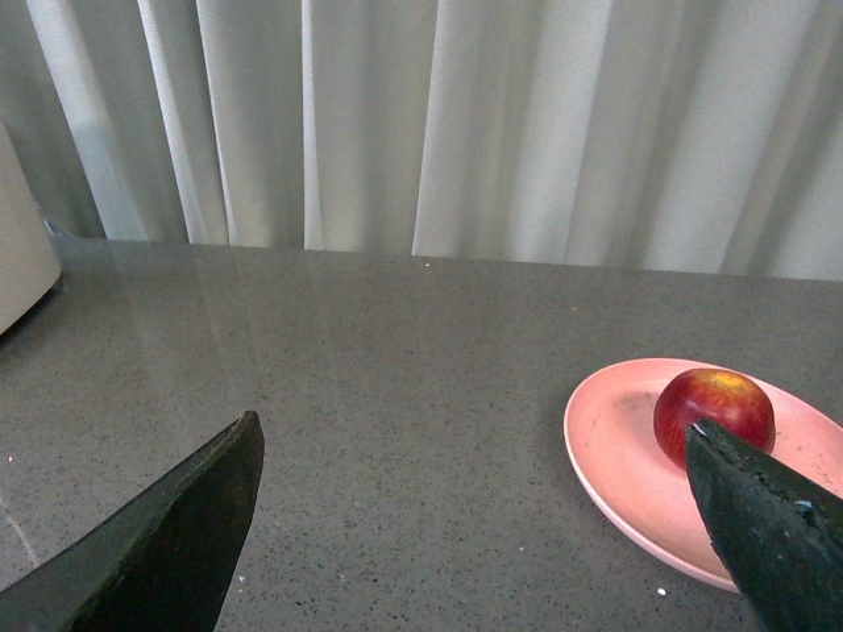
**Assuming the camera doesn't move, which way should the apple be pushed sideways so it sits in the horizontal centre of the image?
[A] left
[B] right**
A

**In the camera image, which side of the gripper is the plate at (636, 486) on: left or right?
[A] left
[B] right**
B

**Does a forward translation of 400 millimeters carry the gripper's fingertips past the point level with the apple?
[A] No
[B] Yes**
B

